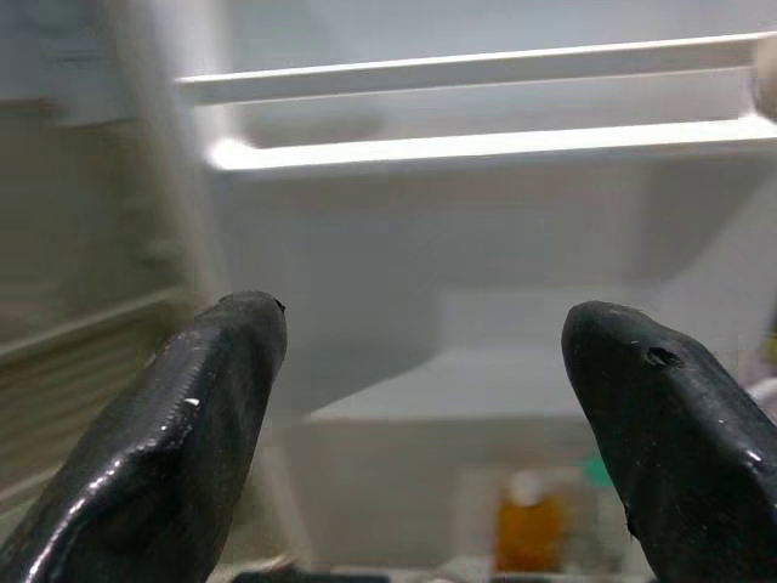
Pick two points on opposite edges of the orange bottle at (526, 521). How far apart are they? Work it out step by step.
Physical size ~ 6.9 cm
Edge pixels: (497, 521), (562, 521)
Size in the image = 562 - 497 = 65 px
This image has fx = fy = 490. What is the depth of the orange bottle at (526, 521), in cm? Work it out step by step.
Distance from the camera = focal length * physical size / size in the image = 490 * 6.9 / 65 = 52.0 cm
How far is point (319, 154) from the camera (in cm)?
30.6
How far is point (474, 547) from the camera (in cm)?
56.2
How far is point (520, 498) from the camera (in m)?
0.49
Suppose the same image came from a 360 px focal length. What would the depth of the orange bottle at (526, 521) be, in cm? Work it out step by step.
Distance from the camera = focal length * physical size / size in the image = 360 * 6.9 / 65 = 38.2 cm
